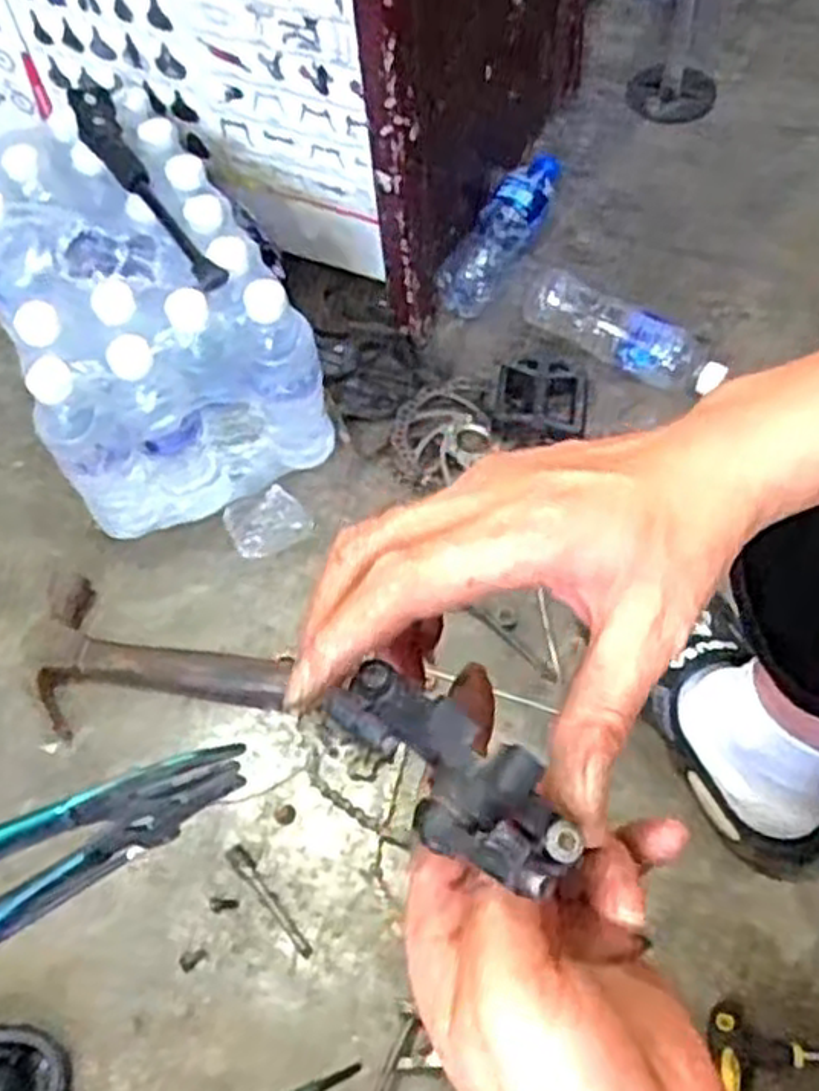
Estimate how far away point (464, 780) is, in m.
0.281
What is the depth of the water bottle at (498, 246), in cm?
108.6
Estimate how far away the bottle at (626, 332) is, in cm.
100.8
